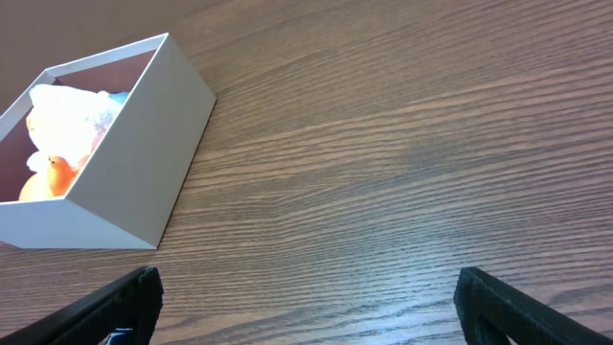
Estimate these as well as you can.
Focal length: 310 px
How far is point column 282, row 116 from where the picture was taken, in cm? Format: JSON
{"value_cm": 31.8}
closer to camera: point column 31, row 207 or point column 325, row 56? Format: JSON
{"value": "point column 31, row 207"}
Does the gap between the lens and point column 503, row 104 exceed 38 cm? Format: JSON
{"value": false}
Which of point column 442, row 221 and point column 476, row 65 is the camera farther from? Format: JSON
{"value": "point column 476, row 65"}
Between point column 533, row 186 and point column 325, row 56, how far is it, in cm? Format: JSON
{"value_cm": 24.4}
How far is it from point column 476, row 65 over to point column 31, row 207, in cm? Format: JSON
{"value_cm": 36.8}
